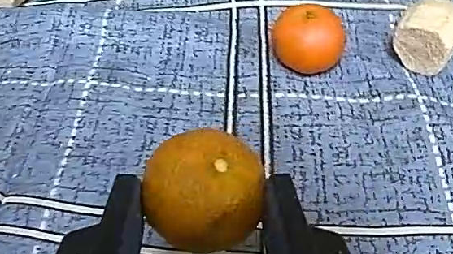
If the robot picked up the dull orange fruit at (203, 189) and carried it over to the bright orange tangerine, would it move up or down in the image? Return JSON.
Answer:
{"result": "up"}
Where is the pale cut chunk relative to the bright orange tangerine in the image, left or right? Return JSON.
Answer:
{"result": "right"}
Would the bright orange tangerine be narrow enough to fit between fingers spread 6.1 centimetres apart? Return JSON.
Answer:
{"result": true}
